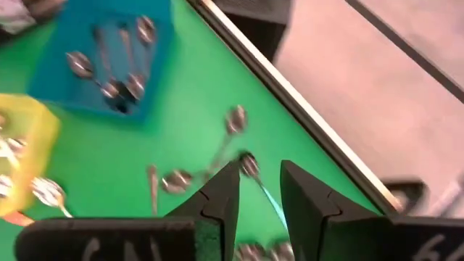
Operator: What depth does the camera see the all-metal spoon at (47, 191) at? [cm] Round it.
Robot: 39 cm.
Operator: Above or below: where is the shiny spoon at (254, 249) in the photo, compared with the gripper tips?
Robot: Below.
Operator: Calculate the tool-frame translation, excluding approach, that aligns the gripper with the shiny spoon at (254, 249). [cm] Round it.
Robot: 2 cm right, then 28 cm down.
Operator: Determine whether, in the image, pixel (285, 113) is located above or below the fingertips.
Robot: Above.
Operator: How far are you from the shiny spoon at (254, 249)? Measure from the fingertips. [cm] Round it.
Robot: 35 cm.
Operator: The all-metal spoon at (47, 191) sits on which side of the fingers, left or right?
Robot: Left.
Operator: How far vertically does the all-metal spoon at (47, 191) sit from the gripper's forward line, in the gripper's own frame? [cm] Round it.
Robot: 17 cm down.
